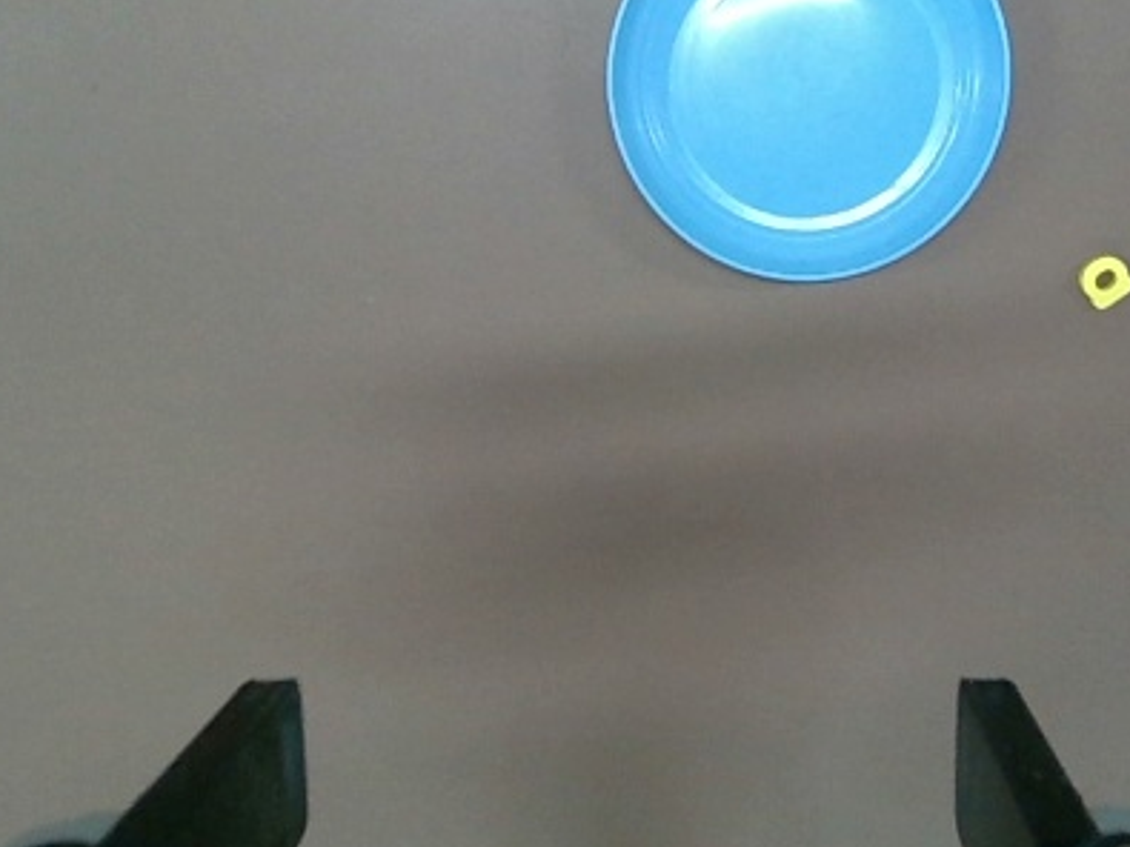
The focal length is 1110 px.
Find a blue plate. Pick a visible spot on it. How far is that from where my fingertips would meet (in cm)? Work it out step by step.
Where the fingertips would meet: at (634, 703), depth: about 16.4 cm
Blue plate: at (805, 70), depth: about 55.6 cm
Ahead = object depth - fingertip depth = 55.6 - 16.4 = 39.2 cm
Right of the fingertips: about 6.1 cm
Down from the fingertips: about -17.0 cm
Straight-line distance = sqrt(ahead^2 + right^2 + down^2) = sqrt(39.2^2 + 6.1^2 + (-17.0)^2) = 43.2 cm
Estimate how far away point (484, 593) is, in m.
0.607
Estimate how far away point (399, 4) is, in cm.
55.4
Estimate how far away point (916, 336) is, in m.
0.587
